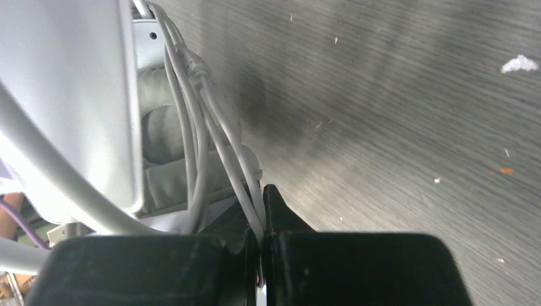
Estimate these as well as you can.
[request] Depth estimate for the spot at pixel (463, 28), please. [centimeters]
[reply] It's 11.5 centimeters away.
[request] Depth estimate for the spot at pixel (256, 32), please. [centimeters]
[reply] It's 19.7 centimeters away.
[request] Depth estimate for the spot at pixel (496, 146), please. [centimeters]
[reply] It's 12.3 centimeters away.
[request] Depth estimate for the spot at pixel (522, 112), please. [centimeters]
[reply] It's 11.2 centimeters away.
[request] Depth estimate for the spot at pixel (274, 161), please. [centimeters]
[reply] It's 23.8 centimeters away.
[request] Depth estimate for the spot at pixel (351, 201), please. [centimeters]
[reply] It's 19.4 centimeters away.
